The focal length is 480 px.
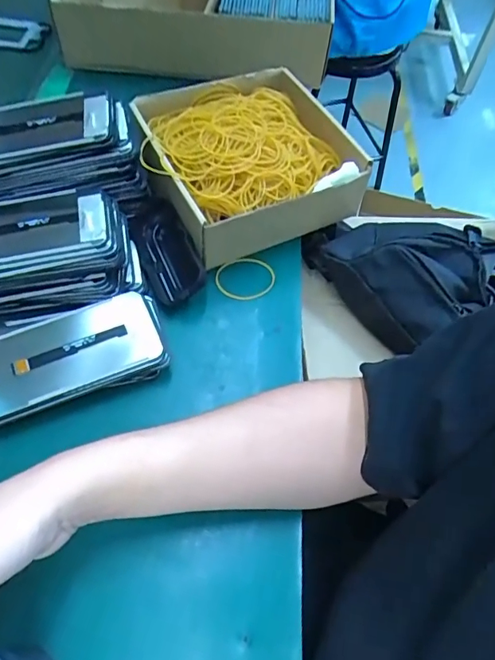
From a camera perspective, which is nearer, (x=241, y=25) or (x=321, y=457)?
(x=321, y=457)

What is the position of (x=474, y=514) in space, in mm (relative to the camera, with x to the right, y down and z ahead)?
(129, 105, 274)

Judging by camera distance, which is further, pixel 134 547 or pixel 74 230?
pixel 74 230

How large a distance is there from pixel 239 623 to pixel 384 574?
0.109m

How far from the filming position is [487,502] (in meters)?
0.267

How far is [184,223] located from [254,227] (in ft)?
0.224

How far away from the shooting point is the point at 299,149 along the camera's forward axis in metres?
0.497

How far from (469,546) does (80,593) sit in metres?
0.248

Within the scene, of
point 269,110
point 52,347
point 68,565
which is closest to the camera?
point 68,565

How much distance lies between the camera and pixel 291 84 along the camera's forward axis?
53.5 cm

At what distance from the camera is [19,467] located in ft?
1.299

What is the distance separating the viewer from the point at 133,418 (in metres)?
0.420

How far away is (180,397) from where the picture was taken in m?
0.426

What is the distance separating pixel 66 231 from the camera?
426 millimetres

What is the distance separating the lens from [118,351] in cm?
40.7

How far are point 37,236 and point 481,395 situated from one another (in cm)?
36.9

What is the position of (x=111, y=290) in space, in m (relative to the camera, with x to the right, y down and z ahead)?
(-0.124, -0.036, 0.444)

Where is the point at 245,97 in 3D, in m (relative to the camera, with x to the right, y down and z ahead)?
(-0.002, -0.251, 0.522)

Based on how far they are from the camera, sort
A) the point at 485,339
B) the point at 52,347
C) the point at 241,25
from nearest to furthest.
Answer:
the point at 485,339 < the point at 52,347 < the point at 241,25

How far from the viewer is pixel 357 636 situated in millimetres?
368

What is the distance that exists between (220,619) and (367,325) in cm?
32.7

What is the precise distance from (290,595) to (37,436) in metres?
0.234

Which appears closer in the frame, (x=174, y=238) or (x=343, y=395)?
(x=343, y=395)
